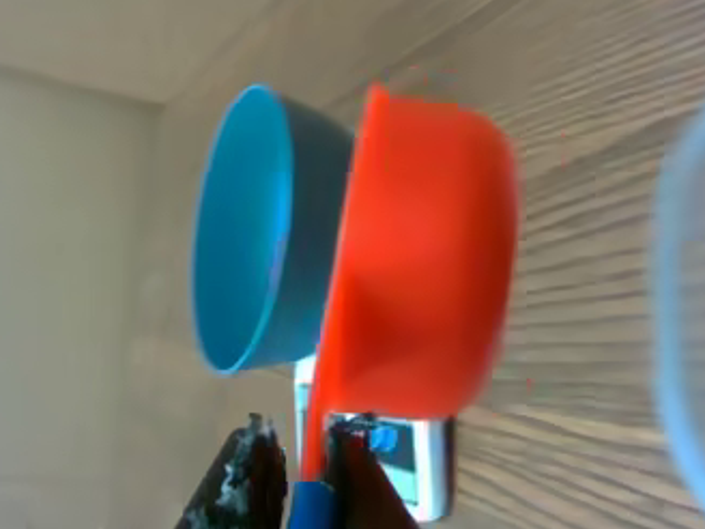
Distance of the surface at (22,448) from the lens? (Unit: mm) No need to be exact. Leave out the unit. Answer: 1065
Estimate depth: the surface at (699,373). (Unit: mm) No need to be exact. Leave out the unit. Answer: 178
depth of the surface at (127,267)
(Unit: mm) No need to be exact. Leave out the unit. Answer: 1129
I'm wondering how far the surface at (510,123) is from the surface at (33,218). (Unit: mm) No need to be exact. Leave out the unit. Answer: 899
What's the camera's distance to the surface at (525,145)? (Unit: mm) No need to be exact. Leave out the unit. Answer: 346
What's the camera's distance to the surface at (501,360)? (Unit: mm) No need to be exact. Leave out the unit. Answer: 345
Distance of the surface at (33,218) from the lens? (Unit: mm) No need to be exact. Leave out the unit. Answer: 1050
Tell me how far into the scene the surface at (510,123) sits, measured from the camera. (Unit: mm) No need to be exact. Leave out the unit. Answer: 358
